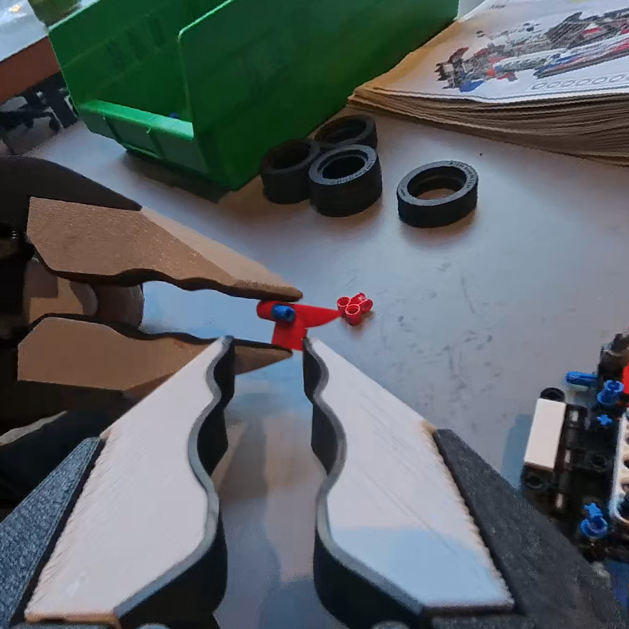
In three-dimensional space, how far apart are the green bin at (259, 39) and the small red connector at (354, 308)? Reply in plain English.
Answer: About 19.2 cm apart.
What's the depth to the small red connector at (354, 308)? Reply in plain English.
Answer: Estimated at 23.5 cm.
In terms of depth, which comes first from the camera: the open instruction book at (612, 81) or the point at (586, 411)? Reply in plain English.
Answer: The point at (586, 411), I think.
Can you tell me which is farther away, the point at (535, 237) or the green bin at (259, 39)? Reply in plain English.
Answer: That's the green bin at (259, 39).
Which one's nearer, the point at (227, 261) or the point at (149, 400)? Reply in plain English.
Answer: The point at (149, 400) is the nearer one.
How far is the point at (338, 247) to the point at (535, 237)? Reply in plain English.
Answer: About 10.1 cm, straight-line.
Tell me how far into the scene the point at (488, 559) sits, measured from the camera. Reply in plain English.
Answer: Its depth is about 6.7 cm.
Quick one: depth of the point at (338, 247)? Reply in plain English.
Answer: 28.2 cm.
